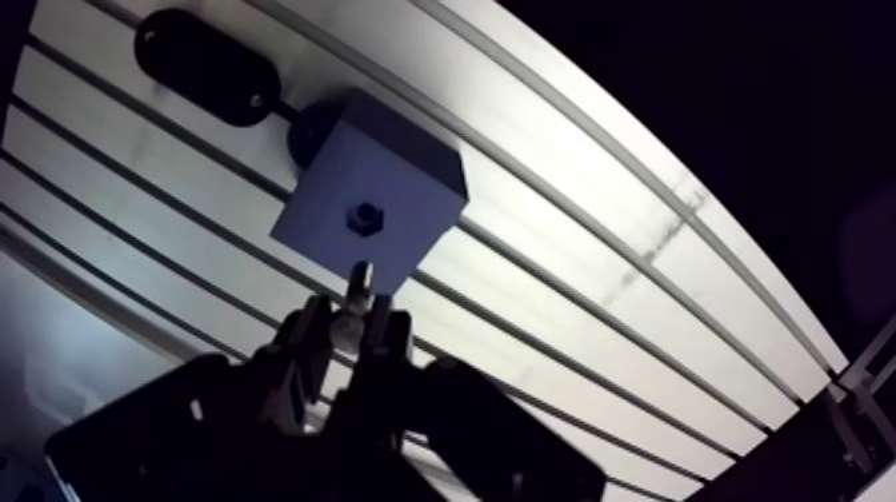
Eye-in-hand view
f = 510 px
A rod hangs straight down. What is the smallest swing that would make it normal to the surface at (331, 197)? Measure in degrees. 1°.
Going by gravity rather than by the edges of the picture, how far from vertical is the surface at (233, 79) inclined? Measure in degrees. 81°.
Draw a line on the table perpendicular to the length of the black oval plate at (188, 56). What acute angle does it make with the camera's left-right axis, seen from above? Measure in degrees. 49°.
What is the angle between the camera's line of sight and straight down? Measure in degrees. 30°.
